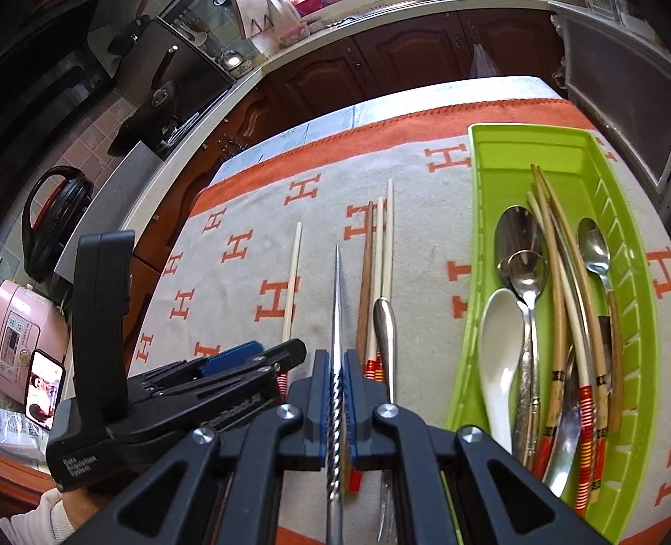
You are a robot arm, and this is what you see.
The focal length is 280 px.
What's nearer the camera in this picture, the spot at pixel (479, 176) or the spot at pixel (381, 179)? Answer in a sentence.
Of the spot at pixel (479, 176) and the spot at pixel (381, 179), the camera is closer to the spot at pixel (479, 176).
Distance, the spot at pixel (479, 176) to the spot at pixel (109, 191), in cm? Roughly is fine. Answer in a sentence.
Between the spot at pixel (479, 176) and the spot at pixel (109, 191), the distance is 62 centimetres.
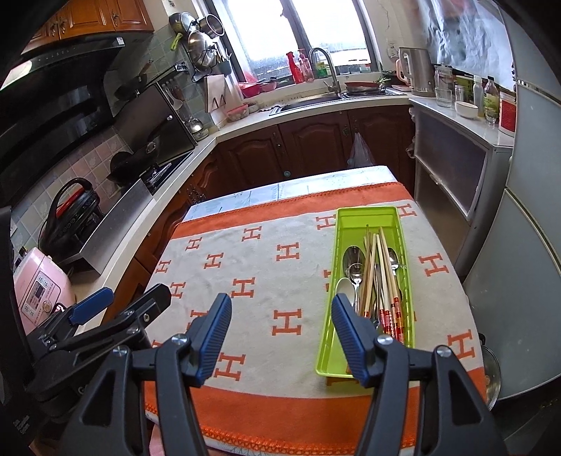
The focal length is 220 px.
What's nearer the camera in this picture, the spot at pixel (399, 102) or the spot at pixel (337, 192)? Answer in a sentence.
Of the spot at pixel (399, 102) and the spot at pixel (337, 192), the camera is closer to the spot at pixel (337, 192).
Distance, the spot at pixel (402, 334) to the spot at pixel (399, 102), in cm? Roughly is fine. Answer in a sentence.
Between the spot at pixel (402, 334) and the spot at pixel (399, 102), the distance is 111 centimetres.
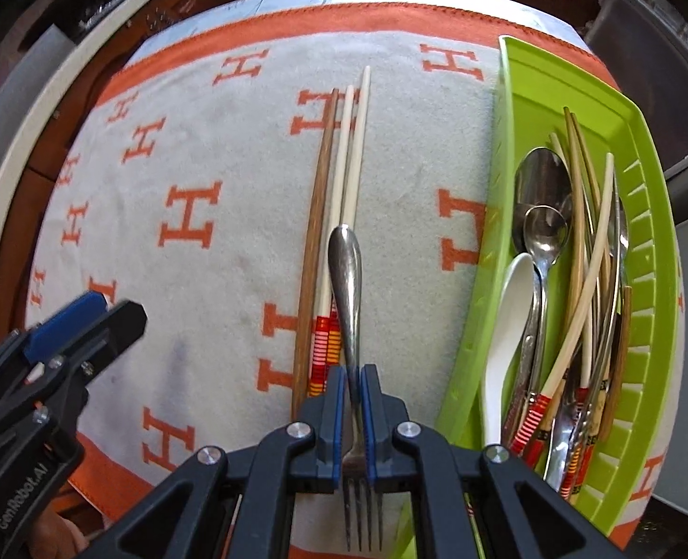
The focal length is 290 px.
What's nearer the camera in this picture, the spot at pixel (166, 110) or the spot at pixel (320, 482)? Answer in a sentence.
Of the spot at pixel (166, 110) and the spot at pixel (320, 482), the camera is closer to the spot at pixel (320, 482).
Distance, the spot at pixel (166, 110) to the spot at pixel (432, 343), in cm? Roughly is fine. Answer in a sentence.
Between the spot at pixel (166, 110) and the spot at pixel (432, 343), the distance is 29 centimetres.
